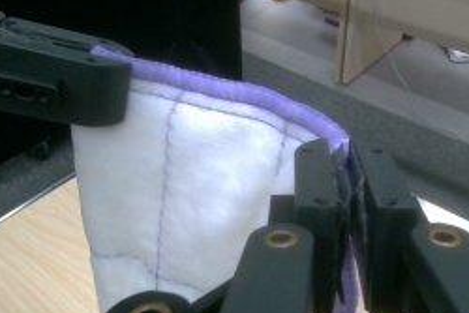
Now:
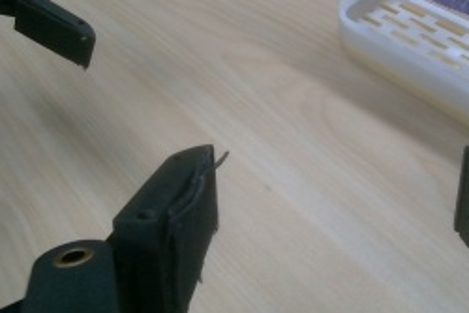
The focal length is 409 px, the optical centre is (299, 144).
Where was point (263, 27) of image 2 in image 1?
out of view
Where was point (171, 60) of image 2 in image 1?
out of view
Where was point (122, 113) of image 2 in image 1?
out of view
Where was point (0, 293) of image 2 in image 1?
out of view
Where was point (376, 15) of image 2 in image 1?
out of view
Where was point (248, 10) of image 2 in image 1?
out of view
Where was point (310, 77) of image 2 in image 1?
out of view
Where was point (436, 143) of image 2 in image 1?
out of view
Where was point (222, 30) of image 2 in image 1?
out of view
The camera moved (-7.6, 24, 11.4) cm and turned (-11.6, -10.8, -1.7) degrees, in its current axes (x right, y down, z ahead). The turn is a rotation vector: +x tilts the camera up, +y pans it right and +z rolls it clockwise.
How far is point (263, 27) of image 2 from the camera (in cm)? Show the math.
In image 1: out of view, so can't triangulate
Estimated depth ≈ 31.4 cm
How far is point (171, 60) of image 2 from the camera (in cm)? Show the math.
In image 1: out of view, so can't triangulate
Estimated depth ≈ 30.1 cm
